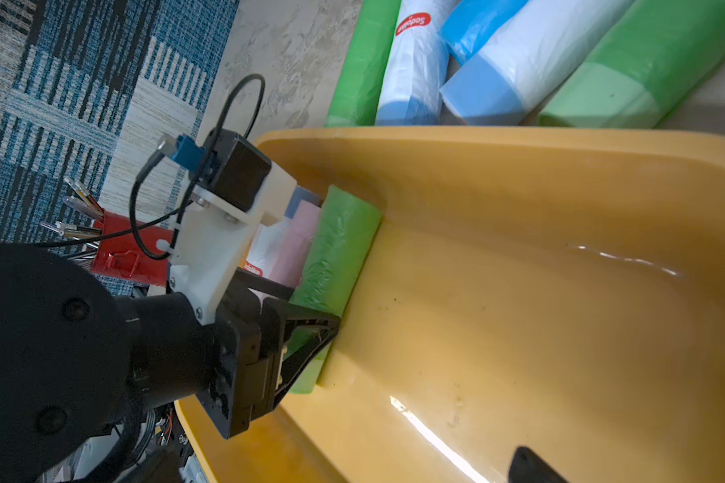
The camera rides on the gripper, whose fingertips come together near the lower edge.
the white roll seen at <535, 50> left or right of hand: right
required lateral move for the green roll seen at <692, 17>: right
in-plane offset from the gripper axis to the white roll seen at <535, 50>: 10.3 cm right, 10.8 cm up
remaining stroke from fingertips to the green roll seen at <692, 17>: 10.8 cm
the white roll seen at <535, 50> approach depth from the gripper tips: 15.3 cm
